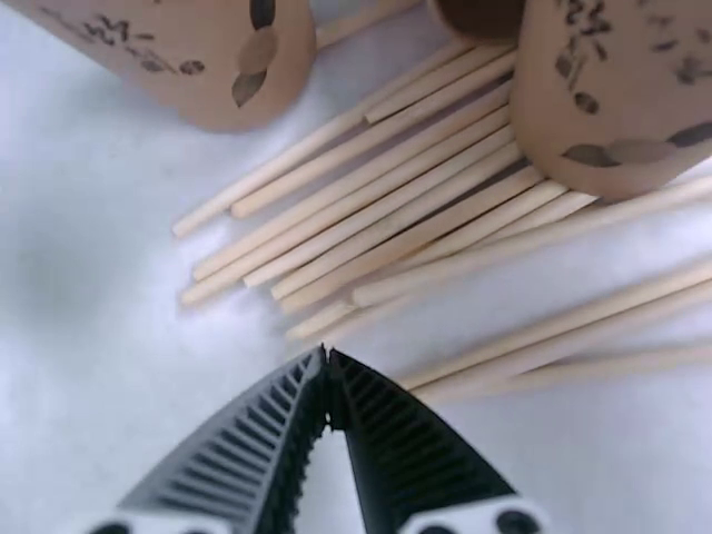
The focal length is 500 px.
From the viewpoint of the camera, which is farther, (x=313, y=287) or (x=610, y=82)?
(x=313, y=287)

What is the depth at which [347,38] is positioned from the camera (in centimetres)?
15.7

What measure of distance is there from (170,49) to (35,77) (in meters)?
0.090

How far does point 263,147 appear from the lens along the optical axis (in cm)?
15.4

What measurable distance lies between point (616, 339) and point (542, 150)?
0.054 meters

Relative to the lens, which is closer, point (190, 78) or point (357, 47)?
point (190, 78)

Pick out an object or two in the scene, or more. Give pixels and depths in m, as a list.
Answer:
- chopsticks (389, 200): 0.143 m

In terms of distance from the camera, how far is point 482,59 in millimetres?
145

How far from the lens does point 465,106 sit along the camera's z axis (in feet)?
0.475

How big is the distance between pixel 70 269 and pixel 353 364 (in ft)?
0.314

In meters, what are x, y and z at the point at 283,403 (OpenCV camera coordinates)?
(-0.015, 0.028, 0.106)

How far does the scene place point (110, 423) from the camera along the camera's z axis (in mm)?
145

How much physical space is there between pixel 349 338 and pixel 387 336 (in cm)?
1.1

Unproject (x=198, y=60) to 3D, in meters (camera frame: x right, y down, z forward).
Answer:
(-0.036, -0.047, 0.113)

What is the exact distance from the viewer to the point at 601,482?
0.129 metres

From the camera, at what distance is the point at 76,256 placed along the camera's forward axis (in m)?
0.154

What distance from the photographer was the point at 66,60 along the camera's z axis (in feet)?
0.542
